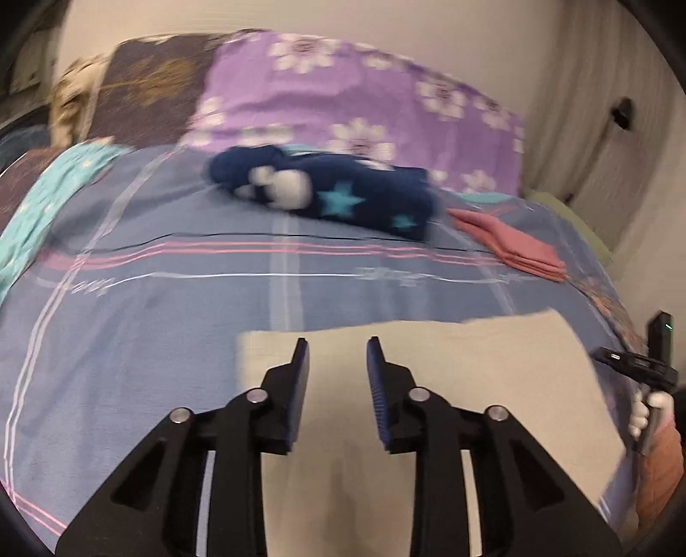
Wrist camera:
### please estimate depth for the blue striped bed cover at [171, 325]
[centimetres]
19.3cm

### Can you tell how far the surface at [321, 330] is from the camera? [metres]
0.228m

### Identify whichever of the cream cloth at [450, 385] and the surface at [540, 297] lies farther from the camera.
the surface at [540, 297]

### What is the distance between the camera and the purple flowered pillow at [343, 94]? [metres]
0.764m

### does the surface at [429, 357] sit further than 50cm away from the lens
no

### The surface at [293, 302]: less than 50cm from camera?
yes

